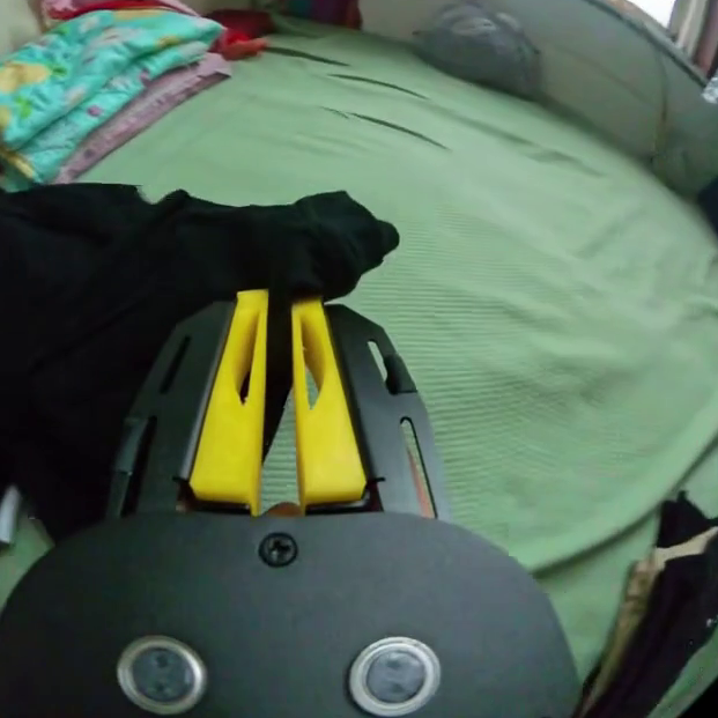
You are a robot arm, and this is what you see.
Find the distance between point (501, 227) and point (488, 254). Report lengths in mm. Roughly 78 mm.
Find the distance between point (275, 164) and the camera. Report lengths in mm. Roughly 416 mm.
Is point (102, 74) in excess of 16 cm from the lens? Yep.
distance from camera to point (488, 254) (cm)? Roughly 40.8 cm.
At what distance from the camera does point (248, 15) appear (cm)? Roughly 63.5 cm.
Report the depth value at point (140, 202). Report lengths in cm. Roughly 27.5 cm.
